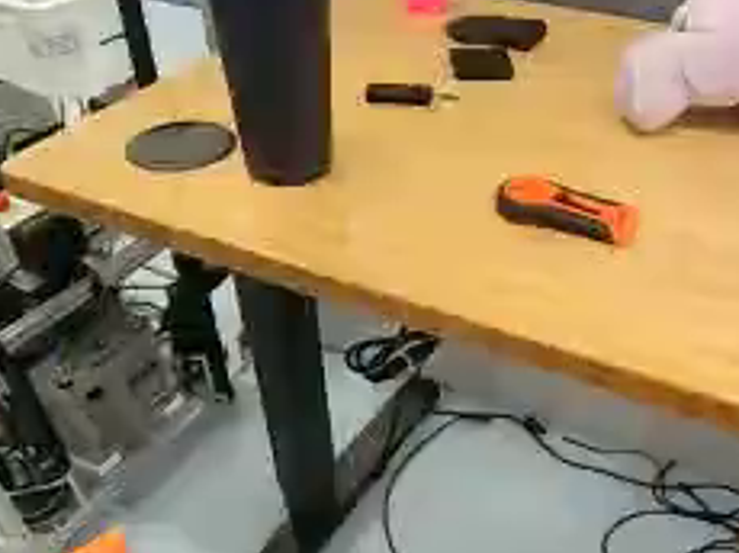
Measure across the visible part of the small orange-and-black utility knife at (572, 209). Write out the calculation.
Physical size ~ 10.1 cm
Opposite edges: (498, 192), (636, 224)
Apparent size = sqrt((636 - 498)**2 + (224 - 192)**2) = 142 px
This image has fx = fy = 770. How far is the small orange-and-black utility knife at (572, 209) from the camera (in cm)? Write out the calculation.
Distance = focal length * physical size / apparent size = 770 * 10.1 / 142 = 54.8 cm
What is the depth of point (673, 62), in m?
0.648
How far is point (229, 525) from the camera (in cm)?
123.0
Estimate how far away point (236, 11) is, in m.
0.511
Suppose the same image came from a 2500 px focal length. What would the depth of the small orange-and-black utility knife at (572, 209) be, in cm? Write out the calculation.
Distance = focal length * physical size / apparent size = 2500 * 10.1 / 142 = 177.8 cm
